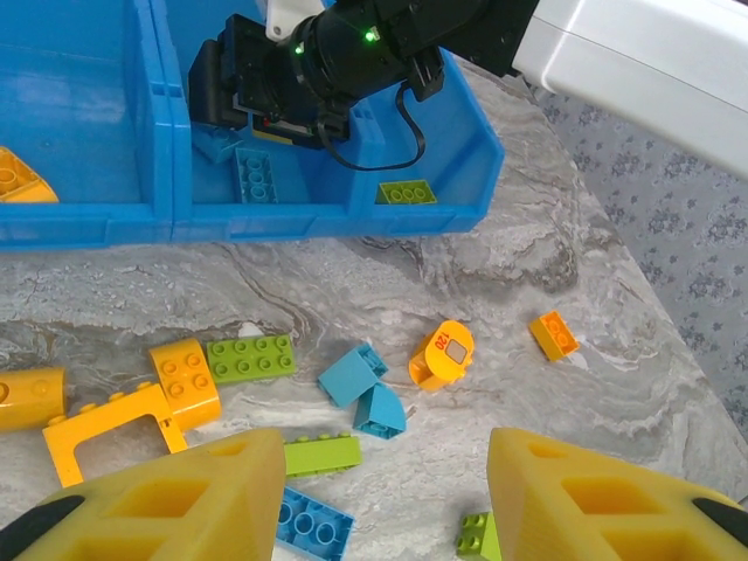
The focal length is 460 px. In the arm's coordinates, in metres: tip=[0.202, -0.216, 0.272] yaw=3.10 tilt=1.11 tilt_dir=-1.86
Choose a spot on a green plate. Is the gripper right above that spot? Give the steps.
Green plate: at (251, 357)
Where the gripper would land: (204, 548)
Gap right in the image ≈ 0.007 m
Gap up in the image ≈ 0.126 m
Image right, in the arm's axes = (cos(yaw), sin(yaw)) = (cos(3.10), sin(3.10)) = (-0.999, 0.042)
Image up, in the arm's axes = (-sin(yaw), cos(yaw)) = (-0.042, -0.999)
Move = gap right × image right + gap up × image up = 0.007 × (-0.999, 0.042) + 0.126 × (-0.042, -0.999) = (-0.012, -0.126) m
Target = tip + move = (0.202, -0.216) + (-0.012, -0.126) = (0.190, -0.342) m
Distance to move = √((-0.012)² + (-0.126)²) = 0.127 m
Lined up (within 0.02 m)? 0.127 ≥ 0.02, so no
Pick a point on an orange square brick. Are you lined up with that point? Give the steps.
Orange square brick: at (187, 380)
Where the gripper would land: (204, 548)
Gap right in the image ≈ -0.034 m
Gap up in the image ≈ 0.097 m
Image right, in the arm's axes = (cos(yaw), sin(yaw)) = (cos(3.10), sin(3.10)) = (-0.999, 0.042)
Image up, in the arm's axes = (-sin(yaw), cos(yaw)) = (-0.042, -0.999)
Move = gap right × image right + gap up × image up = -0.034 × (-0.999, 0.042) + 0.097 × (-0.042, -0.999) = (0.030, -0.098) m
Target = tip + move = (0.202, -0.216) + (0.030, -0.098) = (0.232, -0.314) m
Distance to move = √(0.030² + (-0.098)²) = 0.102 m
Lined up (within 0.02 m)? 0.102 ≥ 0.02, so no
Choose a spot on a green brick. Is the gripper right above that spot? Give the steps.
Green brick: at (406, 192)
Where the gripper would land: (204, 548)
Gap right in the image ≈ 0.135 m
Gap up in the image ≈ 0.337 m
Image right, in the arm's axes = (cos(yaw), sin(yaw)) = (cos(3.10), sin(3.10)) = (-0.999, 0.042)
Image up, in the arm's axes = (-sin(yaw), cos(yaw)) = (-0.042, -0.999)
Move = gap right × image right + gap up × image up = 0.135 × (-0.999, 0.042) + 0.337 × (-0.042, -0.999) = (-0.149, -0.331) m
Target = tip + move = (0.202, -0.216) + (-0.149, -0.331) = (0.053, -0.547) m
Distance to move = √((-0.149)² + (-0.331)²) = 0.363 m
Lined up (within 0.02 m)? 0.363 ≥ 0.02, so no
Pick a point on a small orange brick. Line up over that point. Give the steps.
Small orange brick: at (553, 334)
Where the gripper would land: (204, 548)
Gap right in the image ≈ 0.315 m
Gap up in the image ≈ 0.209 m
Image right, in the arm's axes = (cos(yaw), sin(yaw)) = (cos(3.10), sin(3.10)) = (-0.999, 0.042)
Image up, in the arm's axes = (-sin(yaw), cos(yaw)) = (-0.042, -0.999)
Move = gap right × image right + gap up × image up = 0.315 × (-0.999, 0.042) + 0.209 × (-0.042, -0.999) = (-0.323, -0.196) m
Target = tip + move = (0.202, -0.216) + (-0.323, -0.196) = (-0.121, -0.412) m
Distance to move = √((-0.323)² + (-0.196)²) = 0.378 m
Lined up already (within 0.02 m)? 0.378 ≥ 0.02, so no
